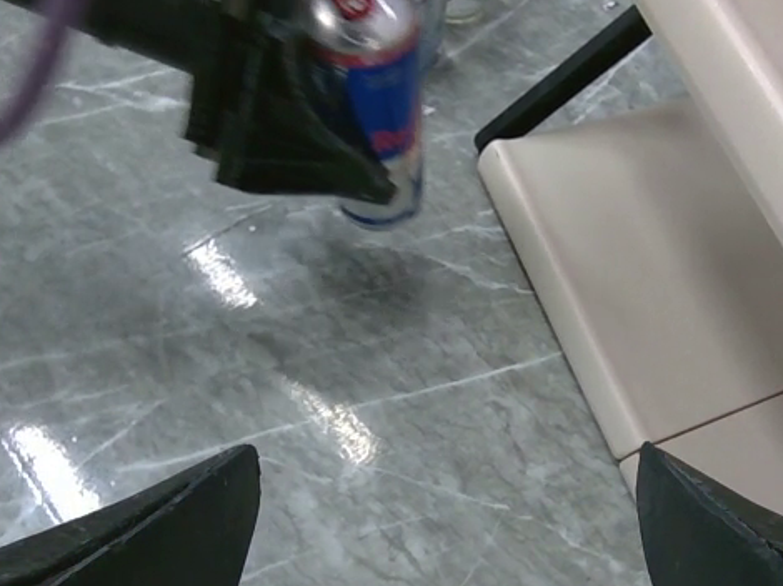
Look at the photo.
Determine the left-right offset of the can at pixel 364,27 from the fingertips. Round it.
left by 4 cm

Say the depth of the can at pixel 364,27. Round it.
26 cm

